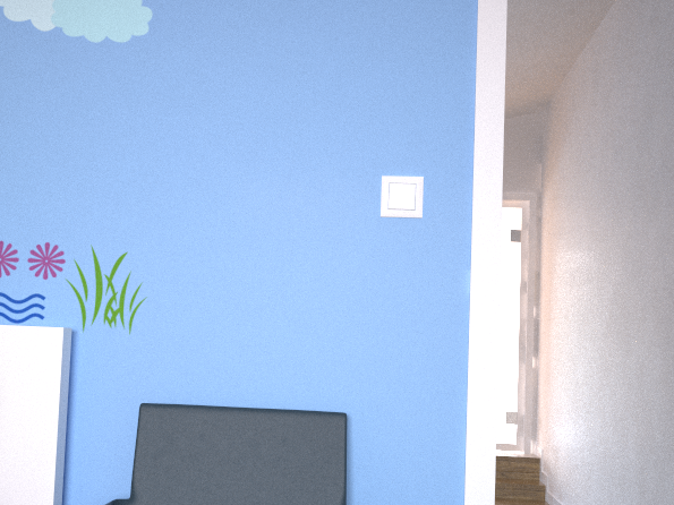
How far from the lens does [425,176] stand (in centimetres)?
195

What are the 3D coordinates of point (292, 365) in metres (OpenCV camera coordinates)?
(-0.09, 0.22, 1.93)

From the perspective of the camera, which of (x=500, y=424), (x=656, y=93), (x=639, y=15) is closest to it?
(x=656, y=93)

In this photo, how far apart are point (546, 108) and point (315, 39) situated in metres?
6.62

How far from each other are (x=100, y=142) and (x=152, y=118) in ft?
0.38

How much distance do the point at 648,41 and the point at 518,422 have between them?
13.3 ft

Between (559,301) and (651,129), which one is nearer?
(651,129)

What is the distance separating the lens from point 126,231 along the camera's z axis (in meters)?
1.97

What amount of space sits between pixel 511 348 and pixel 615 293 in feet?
9.44

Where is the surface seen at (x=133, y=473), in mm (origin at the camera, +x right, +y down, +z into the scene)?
(-377, 410, 1826)

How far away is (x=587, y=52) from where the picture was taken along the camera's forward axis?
6660mm

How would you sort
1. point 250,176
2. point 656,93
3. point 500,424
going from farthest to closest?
point 500,424
point 656,93
point 250,176

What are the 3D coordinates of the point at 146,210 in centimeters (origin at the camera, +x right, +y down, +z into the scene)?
(-38, -8, 197)

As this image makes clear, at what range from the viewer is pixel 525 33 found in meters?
6.14

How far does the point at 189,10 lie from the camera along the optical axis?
6.58 ft

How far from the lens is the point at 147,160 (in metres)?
1.98

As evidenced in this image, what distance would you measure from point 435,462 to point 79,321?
0.74 m

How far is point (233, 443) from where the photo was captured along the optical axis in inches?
73.2

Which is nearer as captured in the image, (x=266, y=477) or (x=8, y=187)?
(x=266, y=477)

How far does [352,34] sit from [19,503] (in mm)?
1107

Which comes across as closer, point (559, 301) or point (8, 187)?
point (8, 187)

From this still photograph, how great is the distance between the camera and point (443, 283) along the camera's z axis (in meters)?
1.93

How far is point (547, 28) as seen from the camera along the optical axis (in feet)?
20.2
